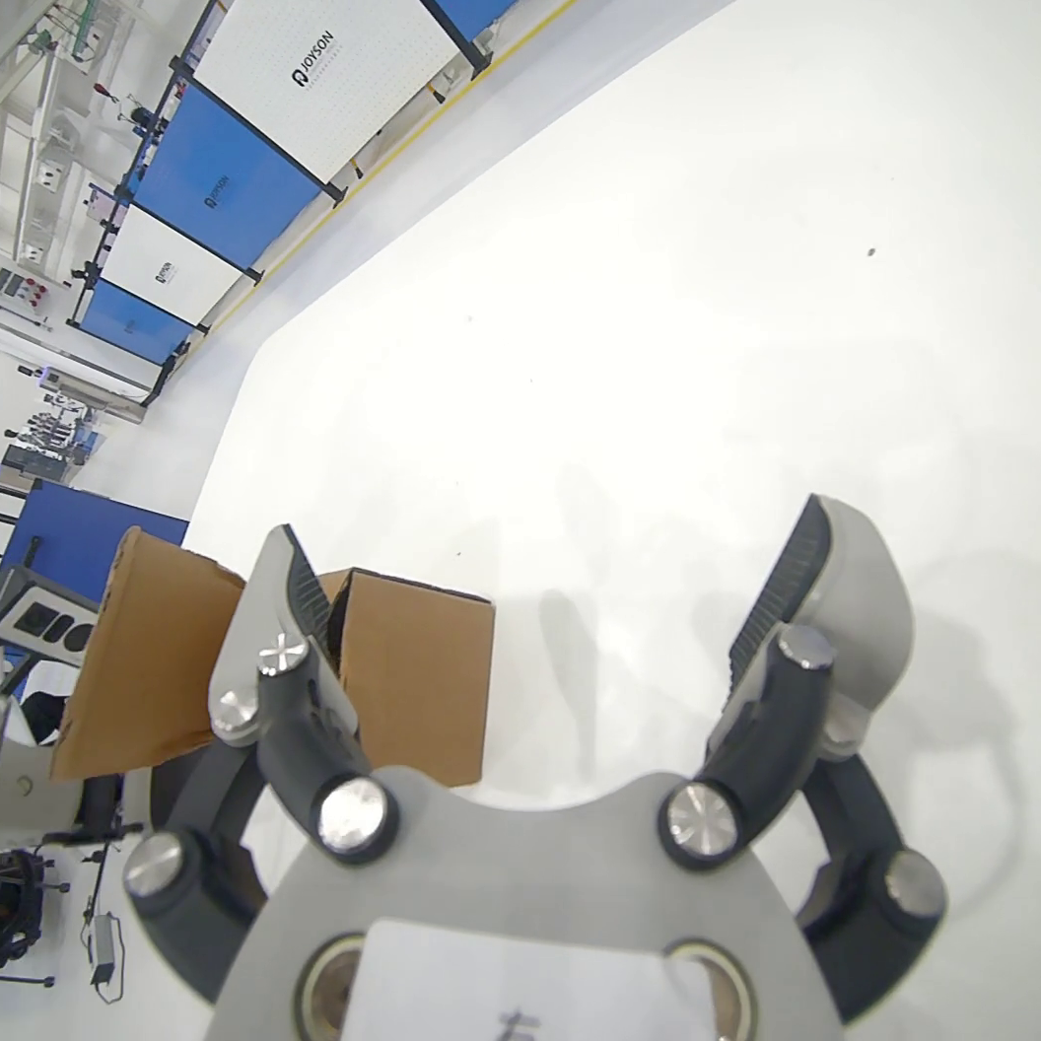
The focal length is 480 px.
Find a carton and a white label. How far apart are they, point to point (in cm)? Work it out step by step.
Carton: at (414, 679), depth ≈ 19.5 cm
White label: at (518, 976), depth ≈ 4.4 cm
Offset in the image plane ≈ 5.2 cm
Depth offset = 19.5 - 4.4 = 15.1 cm
Distance = √(offset in the image plane² + depth offset²) = √(5.2² + 15.1²) = 16.0 cm
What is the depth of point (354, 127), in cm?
309.3
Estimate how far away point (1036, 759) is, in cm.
11.2
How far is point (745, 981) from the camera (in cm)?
4.5
